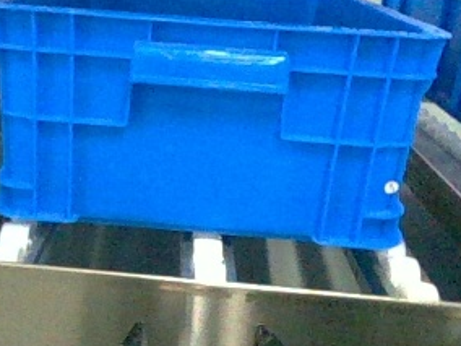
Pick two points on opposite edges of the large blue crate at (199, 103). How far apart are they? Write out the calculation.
Actual span ≈ 28.4 cm
Opposite edges: (0, 87), (414, 121)
Span in the image = √((414 - 0)² + (121 - 87)²) = 415 px
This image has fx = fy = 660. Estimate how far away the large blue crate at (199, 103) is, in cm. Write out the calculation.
Depth = focal length · actual span / span in the image = 660 · 28.4 / 415 = 45.2 cm
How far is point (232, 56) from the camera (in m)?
0.414
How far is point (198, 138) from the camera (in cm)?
45.5
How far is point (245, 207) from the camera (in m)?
0.476
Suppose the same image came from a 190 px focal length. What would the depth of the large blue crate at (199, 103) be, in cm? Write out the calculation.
Depth = focal length · actual span / span in the image = 190 · 28.4 / 415 = 13.0 cm
